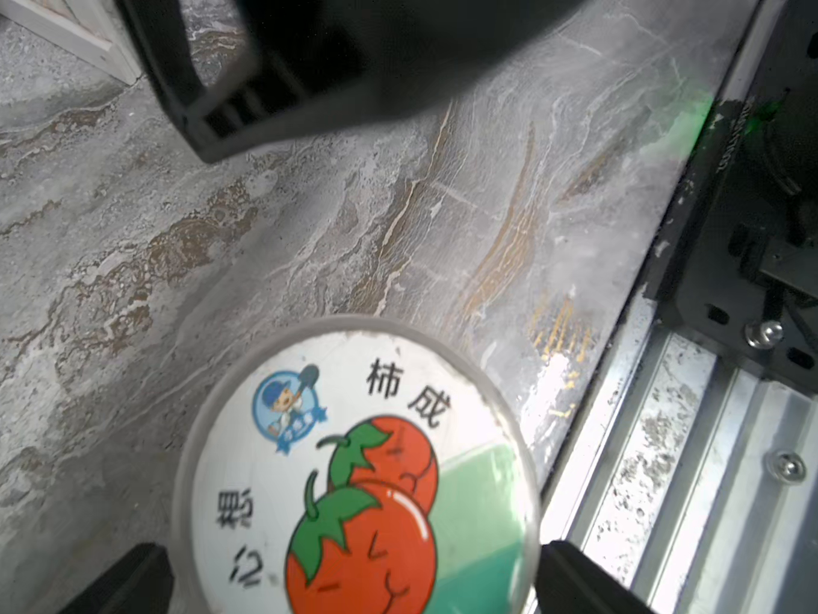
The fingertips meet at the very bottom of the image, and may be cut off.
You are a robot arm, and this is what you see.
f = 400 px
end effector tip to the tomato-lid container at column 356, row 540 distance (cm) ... 1.4
